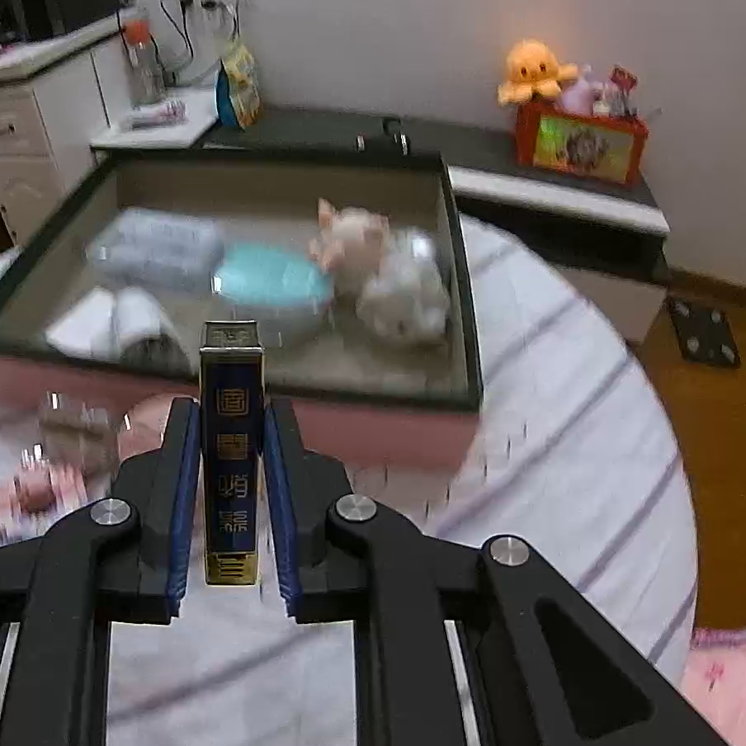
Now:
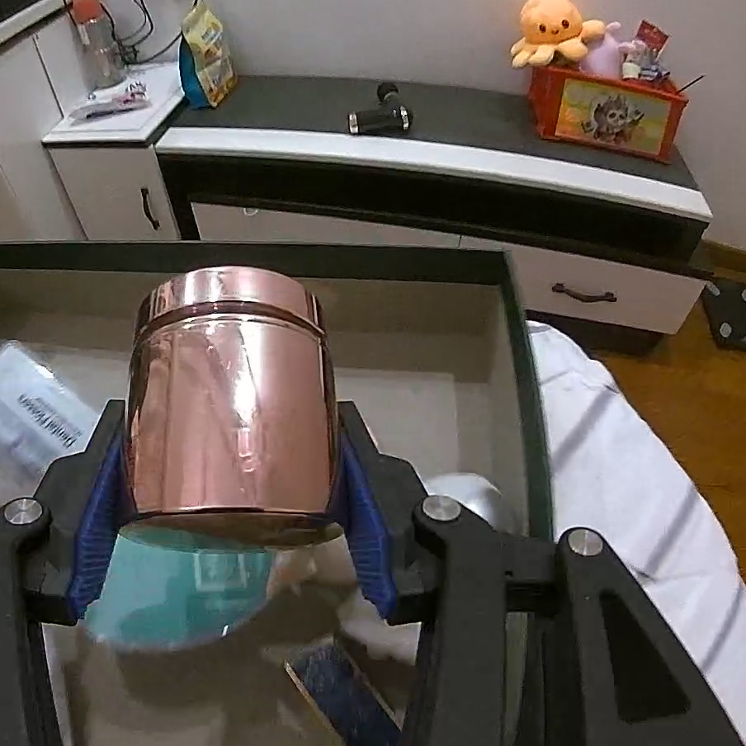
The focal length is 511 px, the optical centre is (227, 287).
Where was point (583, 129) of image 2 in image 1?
[557, 157]
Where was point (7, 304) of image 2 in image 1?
[136, 190]
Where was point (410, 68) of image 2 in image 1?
[413, 106]
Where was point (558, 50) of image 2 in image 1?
[535, 90]
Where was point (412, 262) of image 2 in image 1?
[390, 160]
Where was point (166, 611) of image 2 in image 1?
[266, 285]
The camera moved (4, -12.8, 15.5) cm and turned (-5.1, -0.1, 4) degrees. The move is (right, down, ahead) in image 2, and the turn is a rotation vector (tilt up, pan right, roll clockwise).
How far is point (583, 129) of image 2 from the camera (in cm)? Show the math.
Match in image 1: (557, 157)
Lens distortion: too large to triangulate
Estimated depth: about 79.5 cm
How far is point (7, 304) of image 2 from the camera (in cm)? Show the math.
Match in image 1: (136, 190)
Lens distortion: too large to triangulate
Estimated depth: about 27.6 cm
